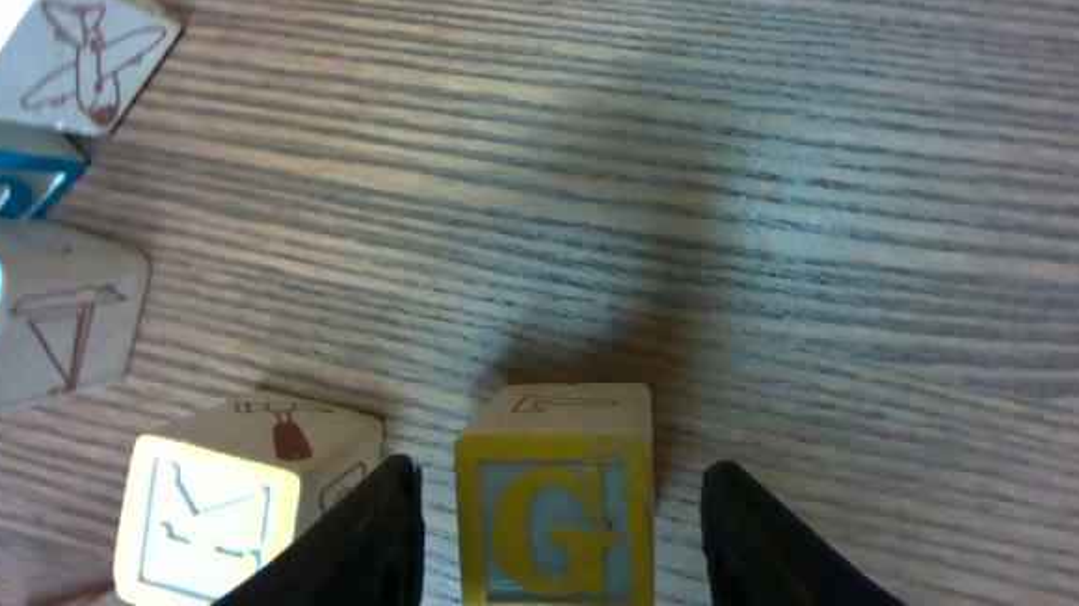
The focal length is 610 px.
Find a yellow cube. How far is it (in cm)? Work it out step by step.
Position in the image: (555, 447)
Edge pixels: (458, 494), (653, 494)
Size in the image = 653 - 458 = 195 px
Physical size ≈ 2.8 cm
Distance = focal length · physical size / size in the image = 610 · 2.8 / 195 = 8.8 cm
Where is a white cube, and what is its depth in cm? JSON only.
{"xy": [80, 32], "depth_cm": 11.0}
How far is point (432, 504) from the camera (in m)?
0.125
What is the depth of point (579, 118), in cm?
11.8
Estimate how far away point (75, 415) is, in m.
0.136
